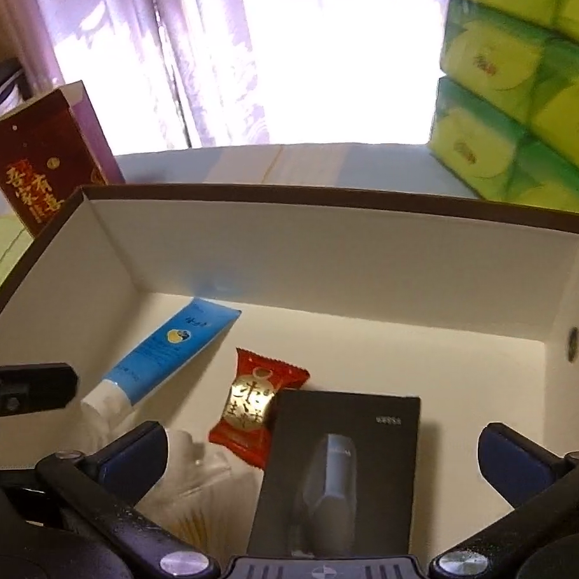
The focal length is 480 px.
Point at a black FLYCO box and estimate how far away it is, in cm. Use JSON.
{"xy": [336, 490], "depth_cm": 22.6}
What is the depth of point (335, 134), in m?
1.378
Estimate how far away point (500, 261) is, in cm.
26.4
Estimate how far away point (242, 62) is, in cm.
121.8
